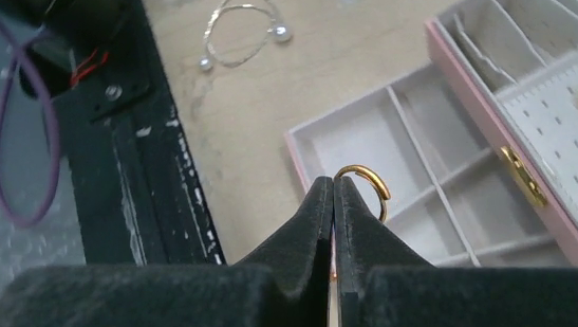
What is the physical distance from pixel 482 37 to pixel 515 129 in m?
0.080

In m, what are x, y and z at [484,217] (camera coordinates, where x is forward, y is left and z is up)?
(0.298, -0.132, -0.036)

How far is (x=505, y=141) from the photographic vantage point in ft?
0.815

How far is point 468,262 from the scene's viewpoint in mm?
280

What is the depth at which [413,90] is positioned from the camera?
33.8 cm

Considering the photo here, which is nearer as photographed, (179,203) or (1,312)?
(1,312)

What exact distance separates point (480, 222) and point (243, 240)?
177 mm

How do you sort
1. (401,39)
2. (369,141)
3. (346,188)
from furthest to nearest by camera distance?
(401,39) > (369,141) > (346,188)

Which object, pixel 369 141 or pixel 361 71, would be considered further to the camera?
pixel 361 71

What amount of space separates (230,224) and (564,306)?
0.350m

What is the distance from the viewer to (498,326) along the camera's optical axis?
0.101 feet

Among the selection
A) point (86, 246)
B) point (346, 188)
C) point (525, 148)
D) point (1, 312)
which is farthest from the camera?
point (86, 246)

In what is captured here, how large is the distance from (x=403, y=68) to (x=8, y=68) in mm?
404

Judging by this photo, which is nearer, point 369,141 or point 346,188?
point 346,188

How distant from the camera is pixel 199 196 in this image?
0.387 m

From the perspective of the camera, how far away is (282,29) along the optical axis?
15.84 inches

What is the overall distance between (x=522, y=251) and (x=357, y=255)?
24.4cm

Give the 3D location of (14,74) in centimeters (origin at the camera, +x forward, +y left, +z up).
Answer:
(49.8, 28.2, 9.3)

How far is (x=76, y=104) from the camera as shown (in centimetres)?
45.6

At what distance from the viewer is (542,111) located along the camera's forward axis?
0.795ft

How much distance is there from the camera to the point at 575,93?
0.239m

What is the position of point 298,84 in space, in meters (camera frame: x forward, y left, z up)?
(0.389, -0.009, 0.068)

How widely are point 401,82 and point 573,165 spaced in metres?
0.133
